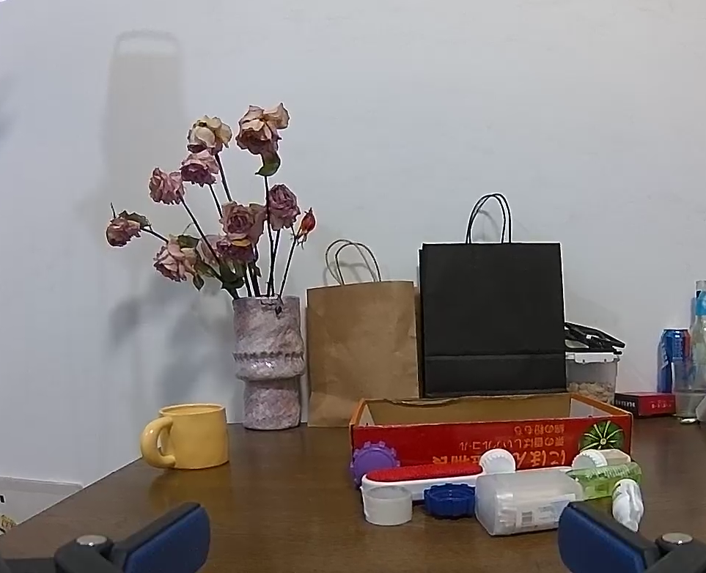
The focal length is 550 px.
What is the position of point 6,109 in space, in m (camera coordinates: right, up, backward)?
(-0.923, 0.510, -1.205)

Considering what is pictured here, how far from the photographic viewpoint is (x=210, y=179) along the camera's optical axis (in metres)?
0.883

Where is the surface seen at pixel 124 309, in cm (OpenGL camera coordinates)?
(-49.8, -3.7, -112.2)

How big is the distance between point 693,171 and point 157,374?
49.09 inches

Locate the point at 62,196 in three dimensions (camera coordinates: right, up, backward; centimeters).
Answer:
(-68.5, 23.4, -116.0)

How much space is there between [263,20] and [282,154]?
13.82 inches

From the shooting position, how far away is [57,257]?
1.149m

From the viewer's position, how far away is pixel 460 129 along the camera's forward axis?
3.546 ft

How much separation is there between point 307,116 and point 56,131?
2.094 ft

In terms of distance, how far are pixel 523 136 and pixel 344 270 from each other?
1.513ft

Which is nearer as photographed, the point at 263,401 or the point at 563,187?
the point at 263,401

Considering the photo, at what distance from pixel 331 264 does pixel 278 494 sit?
58.2 cm

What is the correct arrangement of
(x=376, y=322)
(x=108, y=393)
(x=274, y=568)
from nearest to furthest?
(x=274, y=568)
(x=376, y=322)
(x=108, y=393)

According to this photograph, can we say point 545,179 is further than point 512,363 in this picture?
Yes

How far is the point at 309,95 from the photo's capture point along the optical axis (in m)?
1.118

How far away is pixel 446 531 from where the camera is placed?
43.6 cm

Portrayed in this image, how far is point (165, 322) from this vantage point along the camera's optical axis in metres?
1.110

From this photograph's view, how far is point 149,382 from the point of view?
1105 mm

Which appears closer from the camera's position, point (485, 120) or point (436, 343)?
point (436, 343)

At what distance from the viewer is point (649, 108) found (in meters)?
1.047

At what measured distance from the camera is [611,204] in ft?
3.409

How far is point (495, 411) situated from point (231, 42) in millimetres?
967

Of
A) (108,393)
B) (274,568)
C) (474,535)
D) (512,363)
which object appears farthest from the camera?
(108,393)
